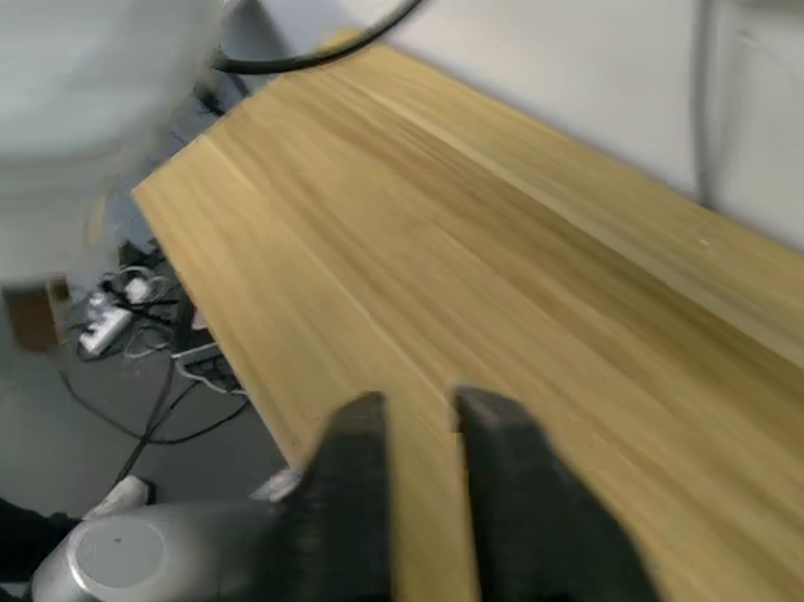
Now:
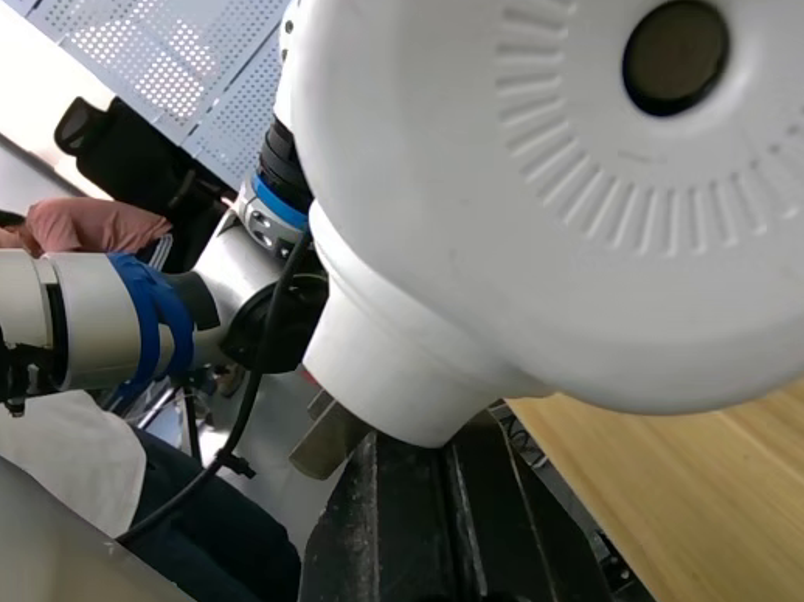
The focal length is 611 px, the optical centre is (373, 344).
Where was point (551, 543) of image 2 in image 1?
on the gripper
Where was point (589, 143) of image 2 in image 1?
out of view
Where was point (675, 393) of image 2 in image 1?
moved
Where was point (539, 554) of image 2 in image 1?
on the gripper
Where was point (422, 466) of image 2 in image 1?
on the gripper
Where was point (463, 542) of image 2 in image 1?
on the gripper
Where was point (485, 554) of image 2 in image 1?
on the gripper
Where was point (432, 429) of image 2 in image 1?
moved
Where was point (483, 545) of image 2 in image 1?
on the gripper
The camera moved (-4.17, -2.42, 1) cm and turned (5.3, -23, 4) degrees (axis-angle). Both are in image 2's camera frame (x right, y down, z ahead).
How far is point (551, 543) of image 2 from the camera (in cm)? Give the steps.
Same point in image 1: it moves with the camera, so can't triangulate
Depth by eye ≈ 6.3 cm
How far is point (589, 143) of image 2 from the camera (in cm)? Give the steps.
Same point in image 1: out of view, so can't triangulate
Depth by eye ≈ 5.6 cm
